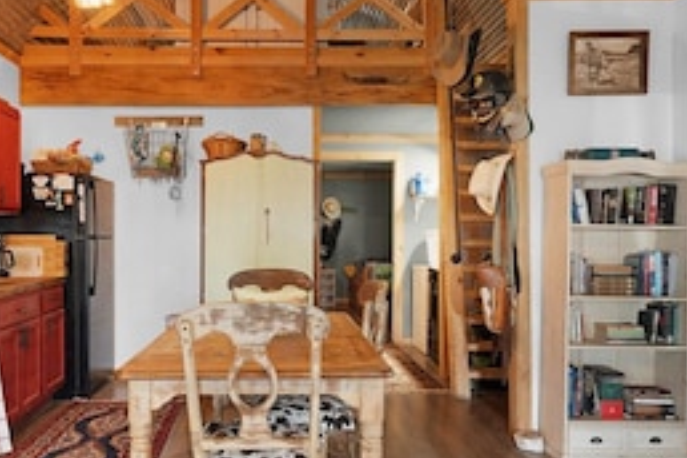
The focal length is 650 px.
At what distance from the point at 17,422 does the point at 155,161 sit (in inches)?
96.4

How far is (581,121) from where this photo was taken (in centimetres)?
404

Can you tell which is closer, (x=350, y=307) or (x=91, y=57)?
(x=91, y=57)

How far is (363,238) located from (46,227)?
6314 mm

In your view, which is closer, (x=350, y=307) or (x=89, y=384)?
(x=89, y=384)

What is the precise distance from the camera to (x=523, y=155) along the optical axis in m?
4.06

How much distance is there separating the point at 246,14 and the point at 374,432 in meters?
4.83

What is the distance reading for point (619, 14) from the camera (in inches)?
159

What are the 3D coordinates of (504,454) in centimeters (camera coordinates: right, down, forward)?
(89, 130, 384)

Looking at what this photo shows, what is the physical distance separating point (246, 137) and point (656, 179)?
3177 mm

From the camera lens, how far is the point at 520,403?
4000mm

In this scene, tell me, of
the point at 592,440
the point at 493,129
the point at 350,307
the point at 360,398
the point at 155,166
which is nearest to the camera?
the point at 360,398

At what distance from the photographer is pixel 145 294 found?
5.61 meters

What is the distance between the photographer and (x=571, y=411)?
3.73m

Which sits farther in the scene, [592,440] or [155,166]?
[155,166]

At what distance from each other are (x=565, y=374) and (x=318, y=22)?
3481mm

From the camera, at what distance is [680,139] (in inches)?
158

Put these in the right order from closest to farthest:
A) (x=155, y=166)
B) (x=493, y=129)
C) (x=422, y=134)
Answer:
(x=493, y=129), (x=155, y=166), (x=422, y=134)

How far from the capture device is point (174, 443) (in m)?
3.78

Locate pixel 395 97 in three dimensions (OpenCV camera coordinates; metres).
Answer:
(0.39, -1.09, 5.52)

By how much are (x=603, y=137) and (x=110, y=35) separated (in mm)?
3692

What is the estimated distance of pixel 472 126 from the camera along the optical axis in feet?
18.0

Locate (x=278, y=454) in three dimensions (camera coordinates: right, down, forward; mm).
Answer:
(-241, 777, 2224)
